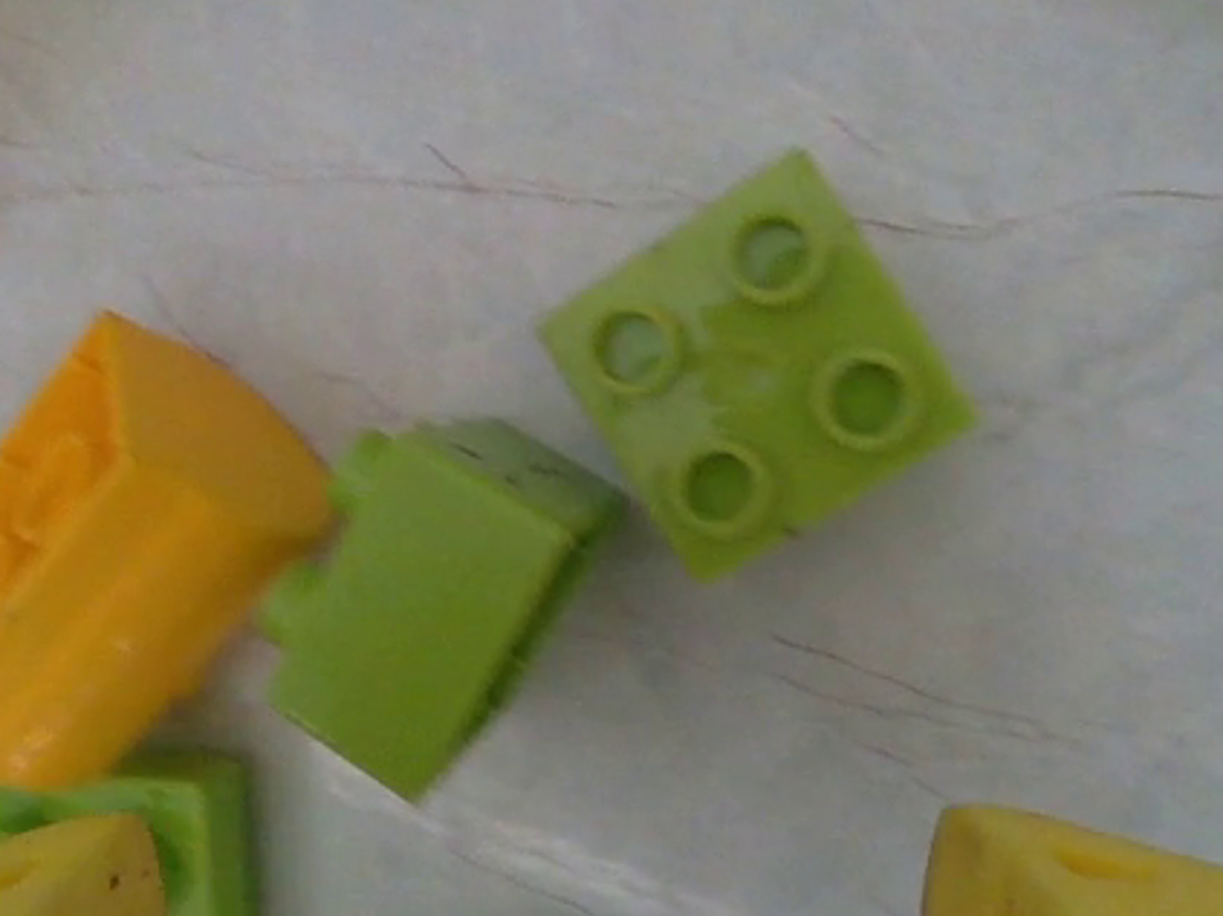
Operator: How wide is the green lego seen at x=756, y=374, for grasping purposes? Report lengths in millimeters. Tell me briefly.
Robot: Width-wise, the green lego seen at x=756, y=374 comes in at 31 mm.
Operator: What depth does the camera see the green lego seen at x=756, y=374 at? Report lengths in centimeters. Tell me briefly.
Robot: From the lens, the green lego seen at x=756, y=374 is about 11.0 cm away.
